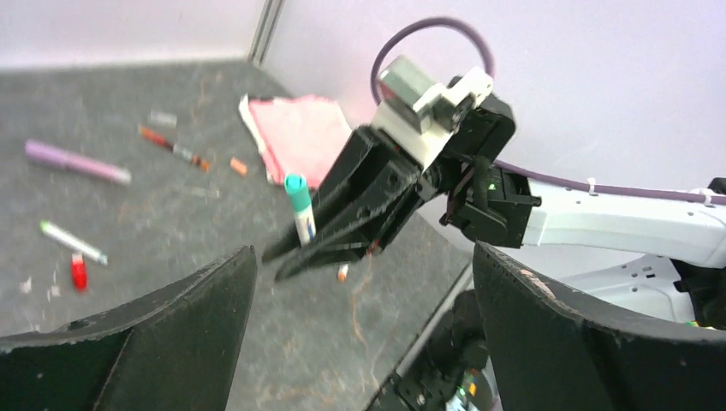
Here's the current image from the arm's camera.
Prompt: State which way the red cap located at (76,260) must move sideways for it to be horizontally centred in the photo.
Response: right

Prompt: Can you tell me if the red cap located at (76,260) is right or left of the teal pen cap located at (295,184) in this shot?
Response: left

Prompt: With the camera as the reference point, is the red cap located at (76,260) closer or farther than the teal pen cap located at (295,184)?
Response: farther

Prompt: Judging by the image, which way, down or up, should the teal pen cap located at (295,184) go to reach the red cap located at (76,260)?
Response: down

